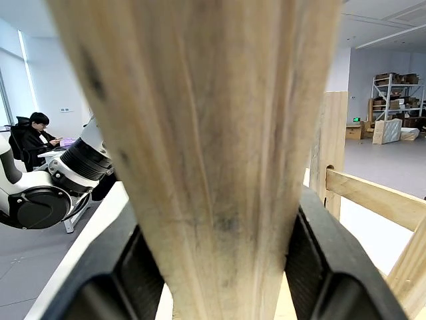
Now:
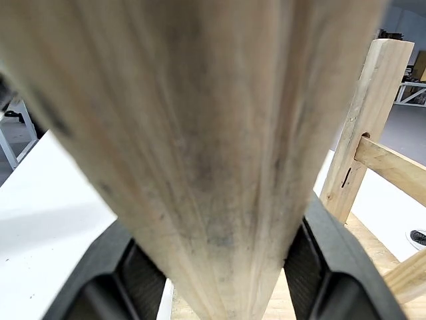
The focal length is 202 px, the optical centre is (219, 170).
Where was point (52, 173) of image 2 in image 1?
hidden
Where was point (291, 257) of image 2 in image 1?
on the gripper
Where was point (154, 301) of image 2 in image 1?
on the gripper
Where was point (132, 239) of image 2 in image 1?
on the gripper
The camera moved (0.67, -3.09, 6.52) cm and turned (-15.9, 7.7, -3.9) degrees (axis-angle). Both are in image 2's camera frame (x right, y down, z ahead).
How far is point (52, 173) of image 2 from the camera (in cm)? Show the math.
Same point in image 1: hidden, so can't triangulate
Estimated depth ≈ 37.7 cm
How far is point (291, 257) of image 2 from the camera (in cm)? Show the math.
Same point in image 1: it moves with the camera, so can't triangulate
Estimated depth ≈ 7.1 cm
